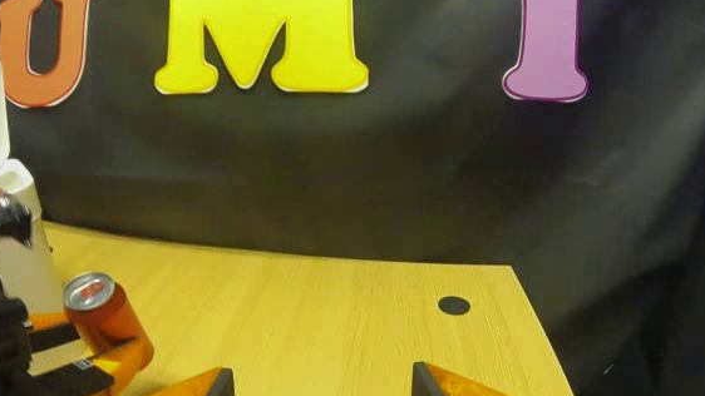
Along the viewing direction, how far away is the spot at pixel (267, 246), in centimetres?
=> Roughly 75.0 centimetres.
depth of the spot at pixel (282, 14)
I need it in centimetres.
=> 55.9 centimetres.
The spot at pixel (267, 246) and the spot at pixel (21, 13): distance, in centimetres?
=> Best guess: 78.2 centimetres.
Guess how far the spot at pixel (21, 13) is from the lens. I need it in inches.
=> About 20.8 inches.
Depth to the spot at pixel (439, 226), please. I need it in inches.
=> Maybe 28.0 inches.
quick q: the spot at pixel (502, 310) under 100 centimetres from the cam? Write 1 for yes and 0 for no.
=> 1
